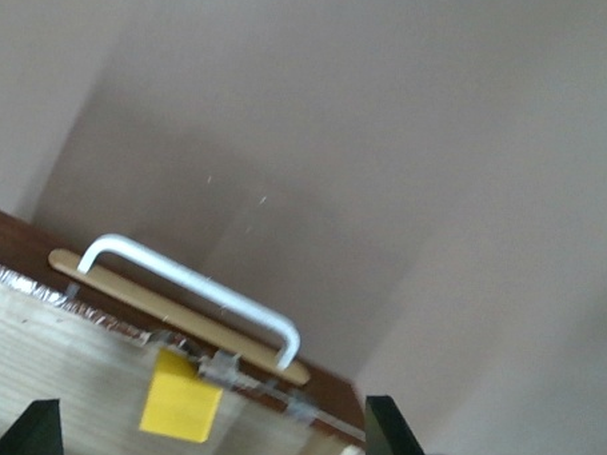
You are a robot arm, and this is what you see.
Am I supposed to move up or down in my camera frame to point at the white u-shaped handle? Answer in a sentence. The answer is up.
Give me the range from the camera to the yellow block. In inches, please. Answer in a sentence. That's 14.1 inches.
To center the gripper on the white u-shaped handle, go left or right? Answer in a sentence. The answer is left.
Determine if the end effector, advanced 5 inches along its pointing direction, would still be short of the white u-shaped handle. Yes.
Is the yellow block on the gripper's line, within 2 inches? No.
